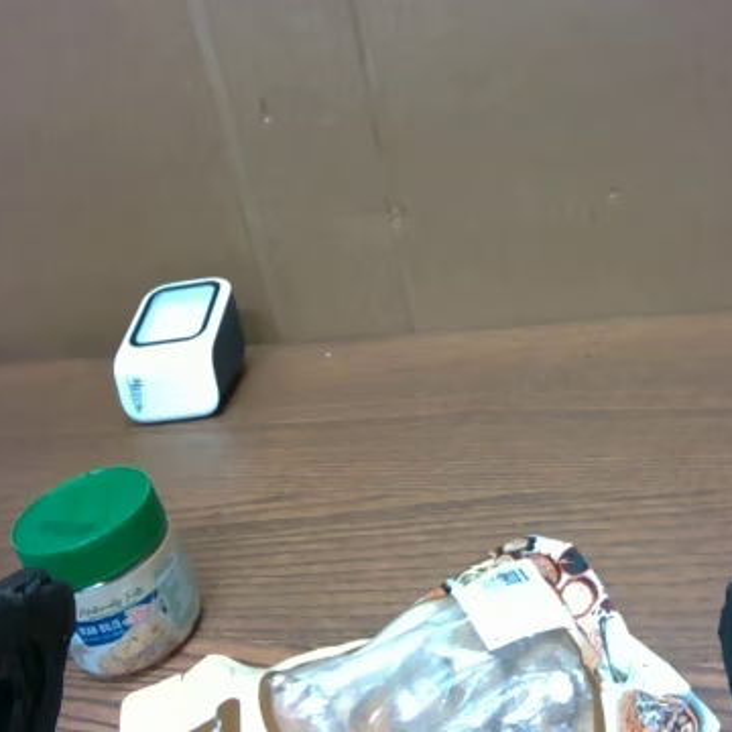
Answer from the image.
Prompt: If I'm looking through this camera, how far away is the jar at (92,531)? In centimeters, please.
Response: 29.9 centimeters.

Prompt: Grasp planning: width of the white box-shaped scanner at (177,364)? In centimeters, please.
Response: Around 10.8 centimeters, I'd say.

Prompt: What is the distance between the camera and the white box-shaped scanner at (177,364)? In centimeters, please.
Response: Roughly 54.9 centimeters from the viewpoint.

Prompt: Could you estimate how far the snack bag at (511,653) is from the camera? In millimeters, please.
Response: The snack bag at (511,653) sits about 262 millimeters away.

